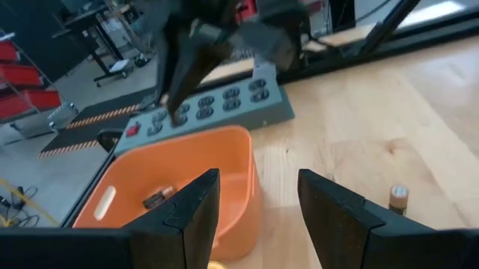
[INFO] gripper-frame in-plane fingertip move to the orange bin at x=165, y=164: Left: 12.0 centimeters / down: 10.0 centimeters.
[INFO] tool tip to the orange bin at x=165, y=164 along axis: 21.7 centimeters.
